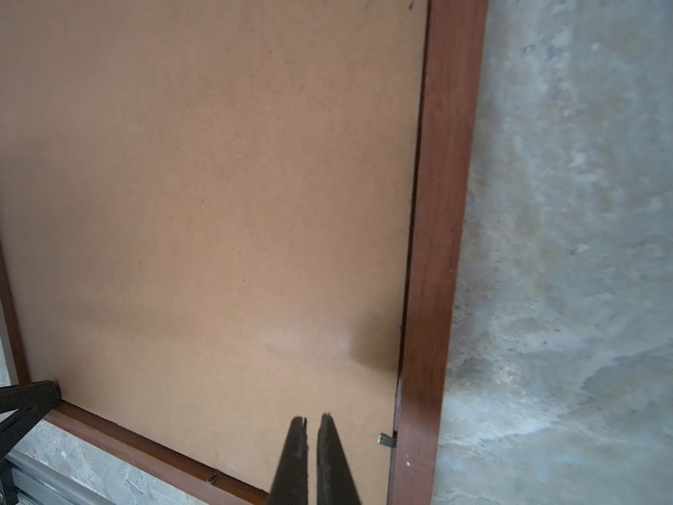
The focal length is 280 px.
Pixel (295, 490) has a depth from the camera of 6.1 cm.
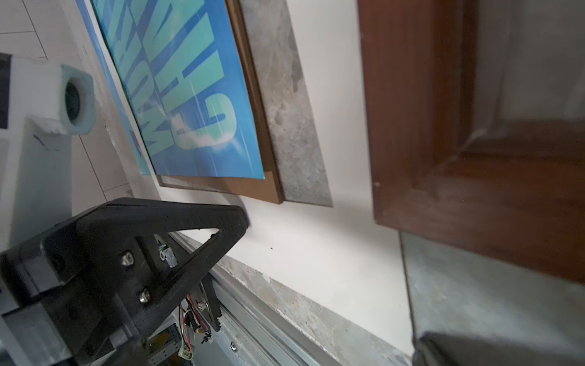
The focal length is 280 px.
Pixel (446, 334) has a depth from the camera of 8.3 cm.
